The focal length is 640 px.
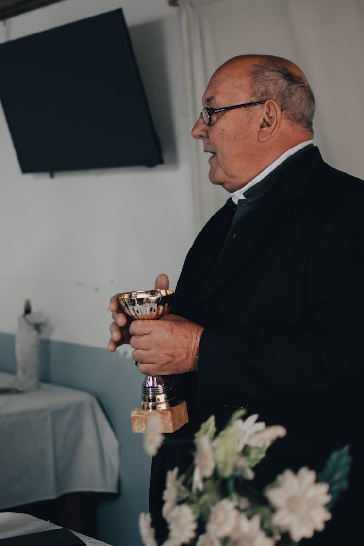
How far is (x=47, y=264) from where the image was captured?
11.0ft

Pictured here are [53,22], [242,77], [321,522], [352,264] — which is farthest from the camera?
[53,22]

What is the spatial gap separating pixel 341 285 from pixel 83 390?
2.11m

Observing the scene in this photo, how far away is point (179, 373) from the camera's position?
1.45 m

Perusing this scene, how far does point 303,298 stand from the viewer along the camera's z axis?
54.1 inches

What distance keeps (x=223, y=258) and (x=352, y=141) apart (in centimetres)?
88

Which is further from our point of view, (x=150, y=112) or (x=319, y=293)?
(x=150, y=112)

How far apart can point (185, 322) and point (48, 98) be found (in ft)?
6.55

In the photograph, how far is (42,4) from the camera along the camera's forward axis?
3.18 m

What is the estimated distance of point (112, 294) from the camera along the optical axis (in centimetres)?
304

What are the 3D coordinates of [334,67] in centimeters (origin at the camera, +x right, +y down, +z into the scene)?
(50, -68, 213)

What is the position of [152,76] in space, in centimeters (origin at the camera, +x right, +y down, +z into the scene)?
(-13, -85, 279)

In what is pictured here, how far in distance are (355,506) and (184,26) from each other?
73.8 inches

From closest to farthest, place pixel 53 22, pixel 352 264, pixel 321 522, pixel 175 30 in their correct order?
pixel 321 522
pixel 352 264
pixel 175 30
pixel 53 22

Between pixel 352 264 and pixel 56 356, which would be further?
pixel 56 356

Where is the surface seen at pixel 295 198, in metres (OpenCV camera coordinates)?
(0.25, -0.17, 1.43)

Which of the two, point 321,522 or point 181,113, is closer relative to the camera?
point 321,522

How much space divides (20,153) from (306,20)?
1.68m

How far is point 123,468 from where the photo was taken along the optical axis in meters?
2.95

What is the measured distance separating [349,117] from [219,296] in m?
0.96

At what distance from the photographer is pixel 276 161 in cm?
153

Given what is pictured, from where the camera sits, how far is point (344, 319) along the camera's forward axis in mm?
1249

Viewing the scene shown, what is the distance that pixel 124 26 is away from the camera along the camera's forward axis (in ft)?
8.50
